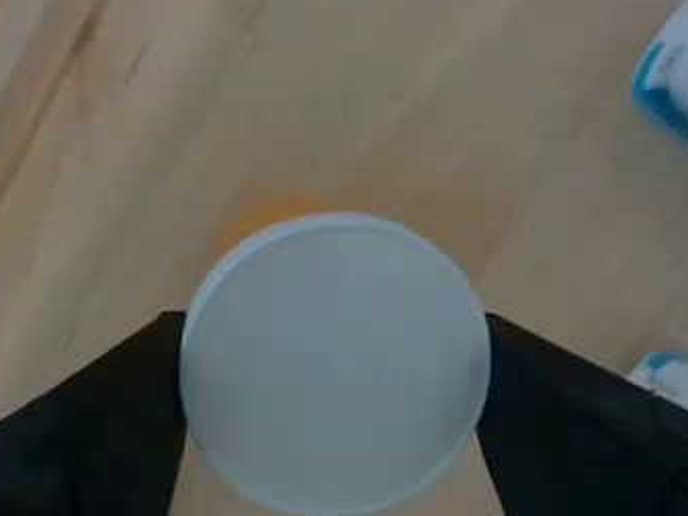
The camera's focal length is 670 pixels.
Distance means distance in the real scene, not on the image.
[request] So how far is point (275, 375) from point (127, 130)?
[reply] About 24.3 centimeters
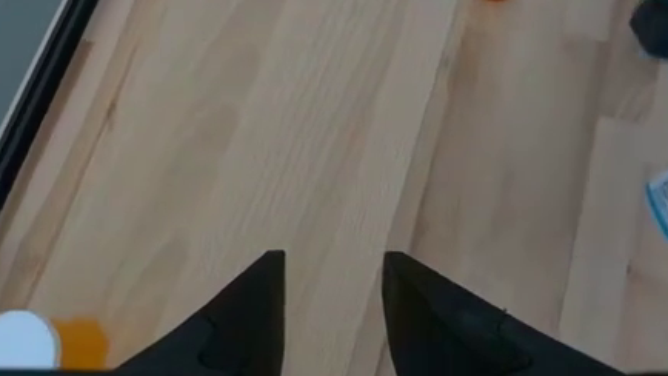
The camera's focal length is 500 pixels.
[request] So how far is point (316, 298) from point (396, 127)?
[reply] About 12.0 centimeters
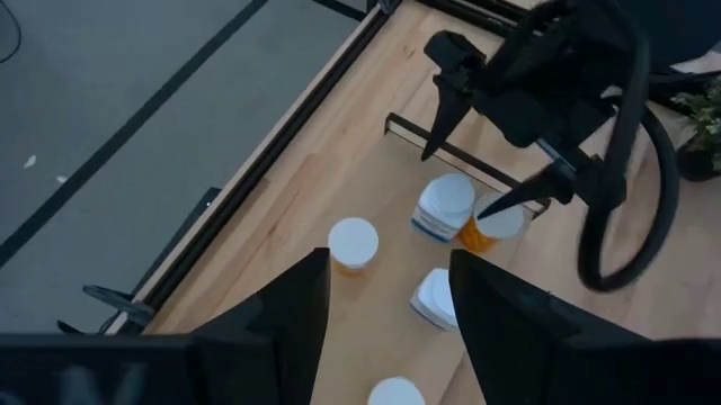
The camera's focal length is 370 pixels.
[request] So how far is point (127, 48) from point (347, 24)?
[reply] About 107.3 centimeters
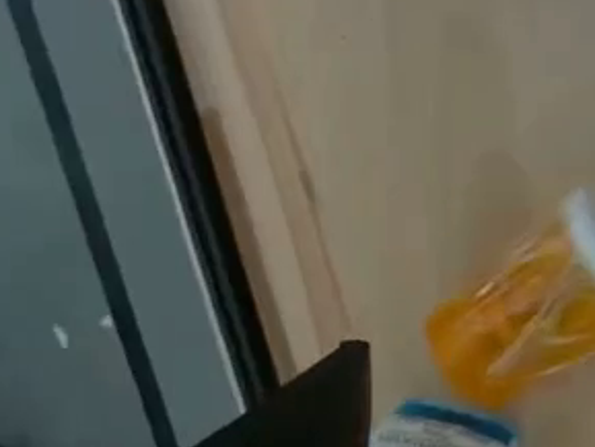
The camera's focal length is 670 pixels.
[request] So how far is point (186, 141) from point (554, 396)?
[reply] About 30.8 centimeters
